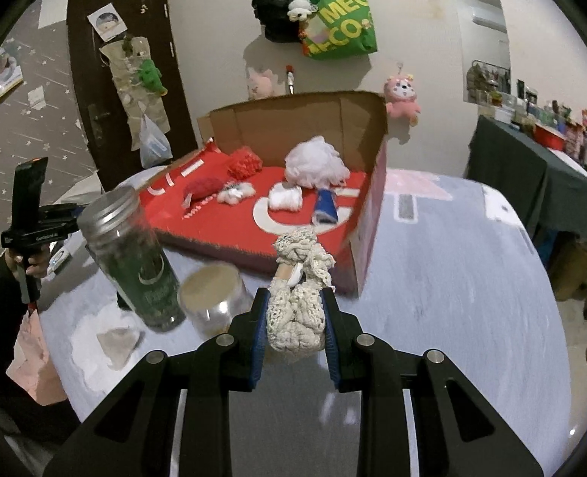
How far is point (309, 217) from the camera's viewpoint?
0.940ft

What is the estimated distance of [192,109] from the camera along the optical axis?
54.68 inches

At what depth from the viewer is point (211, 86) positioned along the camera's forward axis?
1.229 m

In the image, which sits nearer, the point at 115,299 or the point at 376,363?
the point at 376,363

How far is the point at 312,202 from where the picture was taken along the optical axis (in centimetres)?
31.7

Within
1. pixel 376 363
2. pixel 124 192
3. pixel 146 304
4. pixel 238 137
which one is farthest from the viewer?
pixel 238 137

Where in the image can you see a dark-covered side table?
[522,164]

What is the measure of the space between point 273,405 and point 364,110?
0.373 m

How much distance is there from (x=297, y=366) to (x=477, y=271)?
19.2cm

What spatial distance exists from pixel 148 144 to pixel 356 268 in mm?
1372

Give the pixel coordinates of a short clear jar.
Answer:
[215, 297]

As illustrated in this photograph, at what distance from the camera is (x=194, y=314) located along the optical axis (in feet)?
0.361

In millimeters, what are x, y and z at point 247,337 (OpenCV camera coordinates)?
(-17, 36, 79)

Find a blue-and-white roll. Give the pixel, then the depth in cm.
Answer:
[327,210], 26.5 cm

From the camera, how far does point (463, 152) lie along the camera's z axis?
92.3 cm

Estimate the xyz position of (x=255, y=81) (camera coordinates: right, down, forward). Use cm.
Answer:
(-21.1, -86.3, 107.0)

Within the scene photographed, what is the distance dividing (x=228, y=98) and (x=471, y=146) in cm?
144.7

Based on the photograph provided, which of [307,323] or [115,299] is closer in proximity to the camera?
[307,323]

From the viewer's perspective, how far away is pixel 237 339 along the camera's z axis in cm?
7.6

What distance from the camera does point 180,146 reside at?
1.421 metres
